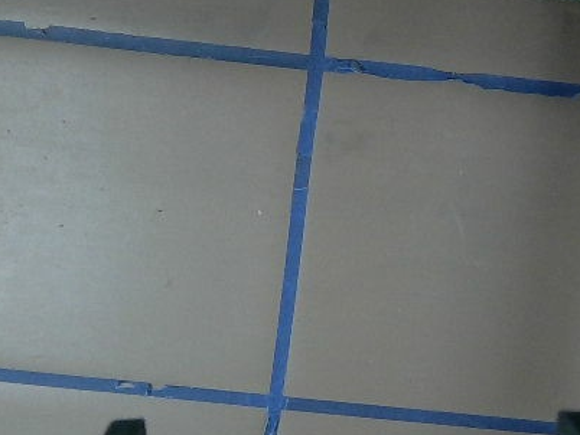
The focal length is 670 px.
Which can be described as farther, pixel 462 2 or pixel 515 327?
pixel 515 327

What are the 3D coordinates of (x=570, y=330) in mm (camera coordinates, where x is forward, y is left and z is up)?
(475, -198, -80)

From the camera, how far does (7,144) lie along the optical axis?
44.8cm

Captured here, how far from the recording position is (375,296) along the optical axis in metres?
0.470

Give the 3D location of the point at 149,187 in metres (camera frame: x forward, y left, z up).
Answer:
(0.454, 0.095, 0.020)

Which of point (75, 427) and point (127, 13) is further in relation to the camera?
point (75, 427)

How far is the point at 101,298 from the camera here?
1.542ft

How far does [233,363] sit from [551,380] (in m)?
0.227

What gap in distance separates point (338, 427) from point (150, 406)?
0.135 m

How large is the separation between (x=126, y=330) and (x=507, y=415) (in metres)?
0.278

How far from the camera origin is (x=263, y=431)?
49.0 centimetres

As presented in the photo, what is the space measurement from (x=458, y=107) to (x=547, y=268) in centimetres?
13.0

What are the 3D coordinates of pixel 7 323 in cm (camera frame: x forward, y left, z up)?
(47.3, 19.6, -7.4)

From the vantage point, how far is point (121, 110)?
44.3 cm

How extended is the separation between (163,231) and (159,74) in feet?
0.347

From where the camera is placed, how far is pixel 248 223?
0.459 m

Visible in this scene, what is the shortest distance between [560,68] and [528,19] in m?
0.039

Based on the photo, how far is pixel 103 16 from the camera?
1.413ft

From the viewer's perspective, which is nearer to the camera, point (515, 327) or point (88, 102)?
point (88, 102)

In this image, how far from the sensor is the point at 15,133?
1.463 ft

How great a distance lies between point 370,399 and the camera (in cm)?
48.5
